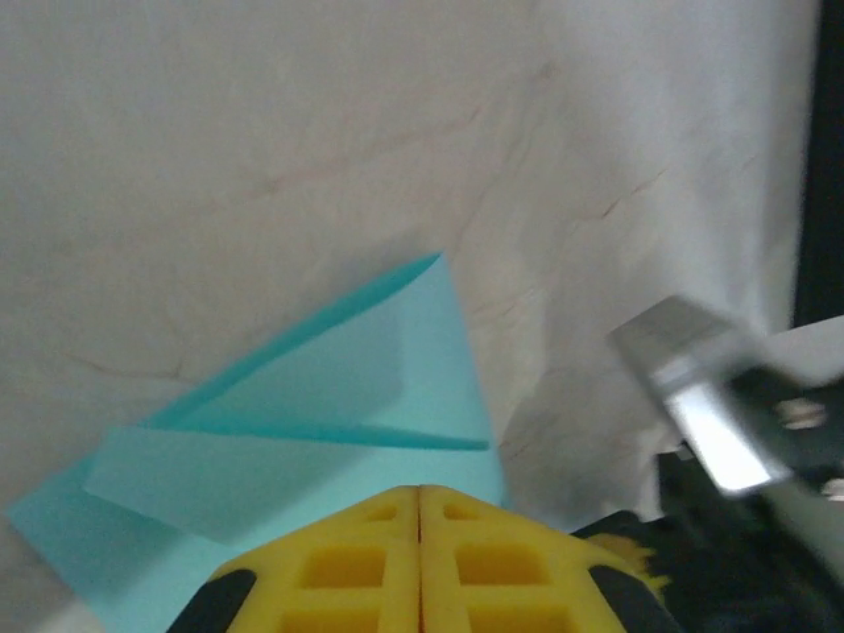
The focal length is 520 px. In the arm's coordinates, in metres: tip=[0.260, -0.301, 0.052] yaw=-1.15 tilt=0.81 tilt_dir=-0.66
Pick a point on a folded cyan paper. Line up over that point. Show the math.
Folded cyan paper: at (331, 410)
Where the gripper would land: (321, 464)
Error right in the image ~ 0.003 m
Error up in the image ~ 0.012 m
Image right, in the arm's axes = (cos(yaw), sin(yaw)) = (cos(-1.15), sin(-1.15)) = (0.408, -0.913)
Image up, in the arm's axes = (-sin(yaw), cos(yaw)) = (0.913, 0.408)
Move = error right * image right + error up * image up = 0.003 * (0.408, -0.913) + 0.012 * (0.913, 0.408) = (0.012, 0.002) m
Target = tip + move = (0.260, -0.301) + (0.012, 0.002) = (0.272, -0.299) m
Length of the move = sqrt(0.012**2 + 0.002**2) = 0.012 m
Lined up already (within 0.02 m)? 0.012 < 0.02, so yes
